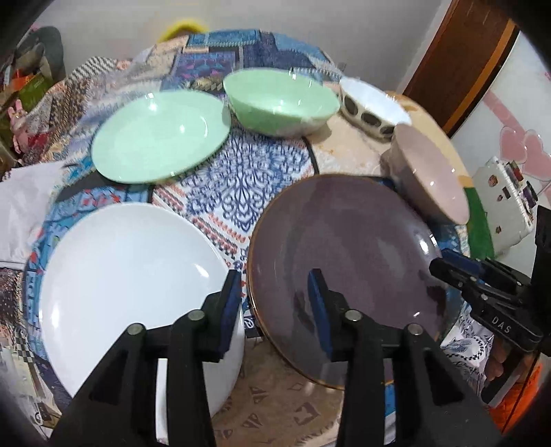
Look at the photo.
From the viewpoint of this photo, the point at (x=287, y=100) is 25 cm away.
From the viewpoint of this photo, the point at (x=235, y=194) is 18 cm away.
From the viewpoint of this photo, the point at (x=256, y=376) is 11 cm away.
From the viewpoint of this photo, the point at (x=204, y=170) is 19 cm away.
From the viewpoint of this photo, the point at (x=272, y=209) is 15 cm away.
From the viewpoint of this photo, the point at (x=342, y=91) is 26 cm away.
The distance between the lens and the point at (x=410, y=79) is 139 cm.
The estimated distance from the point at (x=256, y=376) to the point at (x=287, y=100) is 30 cm.
